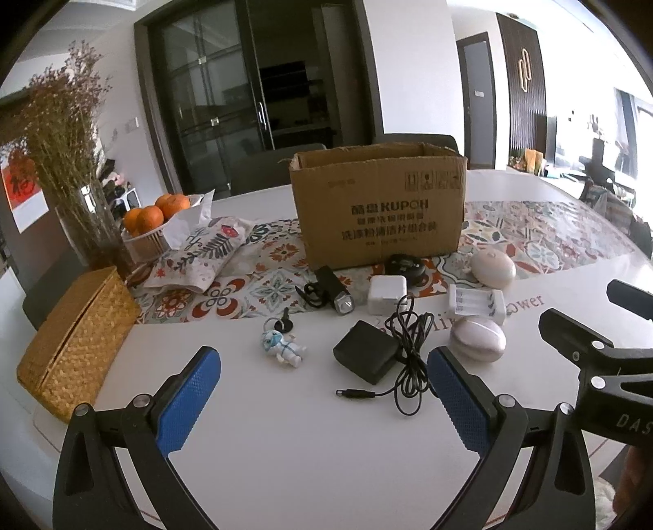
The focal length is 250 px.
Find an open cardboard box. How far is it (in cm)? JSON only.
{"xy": [380, 212], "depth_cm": 30.7}
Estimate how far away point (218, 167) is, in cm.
159.0
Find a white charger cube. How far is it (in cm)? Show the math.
Location: (387, 294)
Opposite edges: (386, 316), (387, 275)
Size in pixels = √((387 − 386)² + (316 − 275)²) = 41 px
Physical size ≈ 4.8 cm
Depth = focal length × physical size ÷ size in pixels = 250 × 4.8 ÷ 41 = 29.3 cm
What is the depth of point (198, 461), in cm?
16.6
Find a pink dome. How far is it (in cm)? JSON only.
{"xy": [492, 267], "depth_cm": 27.6}
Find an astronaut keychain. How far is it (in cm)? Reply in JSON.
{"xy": [284, 347], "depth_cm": 24.7}
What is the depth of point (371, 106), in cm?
128.1
